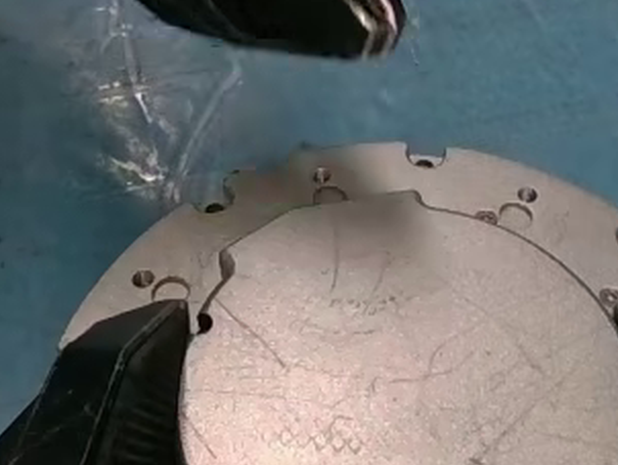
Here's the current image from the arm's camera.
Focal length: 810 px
Q: Which one is more distant from the lens: the lid @ 404,423 or the spot at pixel 209,158?
a: the lid @ 404,423 b: the spot at pixel 209,158
A: b
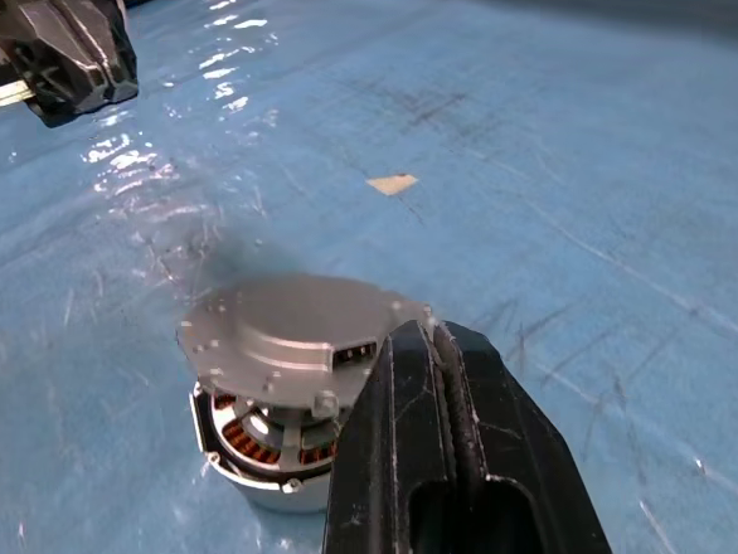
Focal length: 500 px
Q: Which one is more distant from the lens: the lid @ 297,330 or the spot at pixel 190,537?
a: the lid @ 297,330 b: the spot at pixel 190,537
A: b
